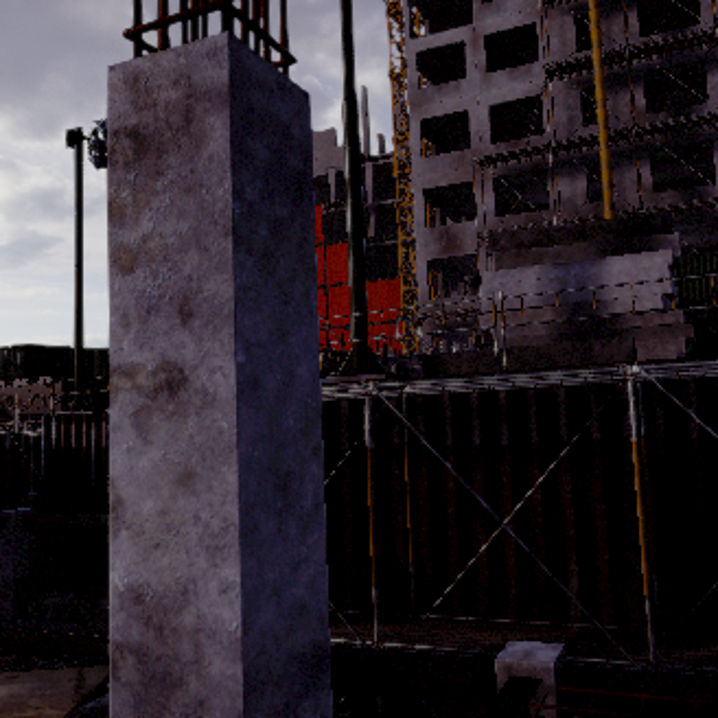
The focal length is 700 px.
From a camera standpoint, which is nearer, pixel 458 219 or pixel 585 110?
pixel 585 110

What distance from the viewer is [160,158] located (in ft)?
9.27

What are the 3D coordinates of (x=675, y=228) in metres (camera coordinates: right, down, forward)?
(16.37, -6.77, 34.62)

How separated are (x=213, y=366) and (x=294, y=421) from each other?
447mm

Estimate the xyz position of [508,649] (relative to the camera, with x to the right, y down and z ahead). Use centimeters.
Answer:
(160, 306, 736)

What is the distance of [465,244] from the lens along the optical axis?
3719cm

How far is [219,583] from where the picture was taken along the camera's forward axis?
2.58m

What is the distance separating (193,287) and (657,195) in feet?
114

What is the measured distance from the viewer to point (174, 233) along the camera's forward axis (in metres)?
2.77

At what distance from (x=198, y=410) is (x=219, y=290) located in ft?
1.49

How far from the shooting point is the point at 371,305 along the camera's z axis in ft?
210

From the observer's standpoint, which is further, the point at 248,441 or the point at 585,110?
the point at 585,110

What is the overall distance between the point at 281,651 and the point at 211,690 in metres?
0.28

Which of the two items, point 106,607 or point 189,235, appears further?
point 106,607

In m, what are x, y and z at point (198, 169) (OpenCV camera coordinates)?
(-0.61, -0.73, 2.74)

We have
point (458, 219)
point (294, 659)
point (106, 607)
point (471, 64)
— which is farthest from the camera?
point (458, 219)

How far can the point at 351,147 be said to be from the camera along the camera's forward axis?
14126 millimetres

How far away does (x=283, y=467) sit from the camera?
2.83 m

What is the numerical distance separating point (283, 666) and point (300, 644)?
13 centimetres

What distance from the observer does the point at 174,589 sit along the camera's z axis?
267cm

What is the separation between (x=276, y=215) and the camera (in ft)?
9.58

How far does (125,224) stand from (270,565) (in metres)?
1.46

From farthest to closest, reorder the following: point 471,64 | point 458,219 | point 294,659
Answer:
1. point 458,219
2. point 471,64
3. point 294,659
